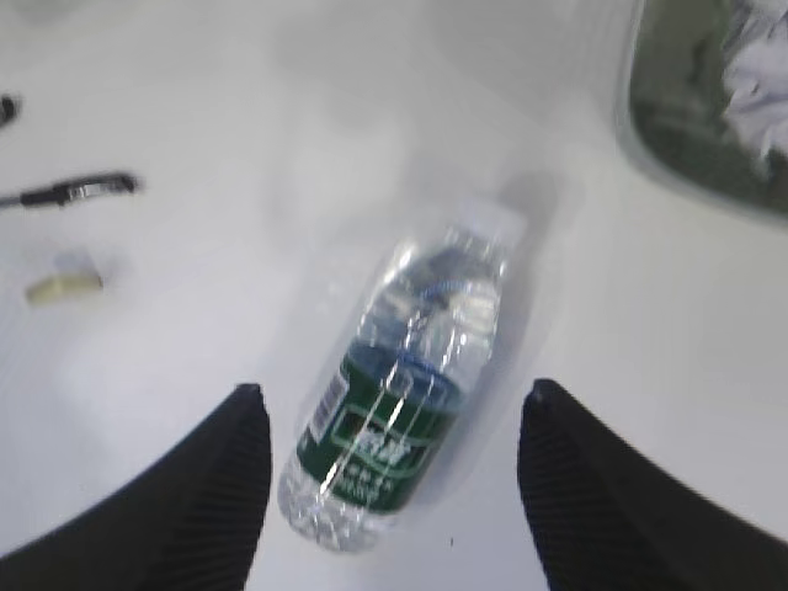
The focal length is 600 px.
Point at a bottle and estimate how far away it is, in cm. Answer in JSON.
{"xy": [420, 351], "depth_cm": 25.6}
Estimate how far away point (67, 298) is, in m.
0.32
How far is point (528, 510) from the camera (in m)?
0.11
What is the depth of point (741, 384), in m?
0.28
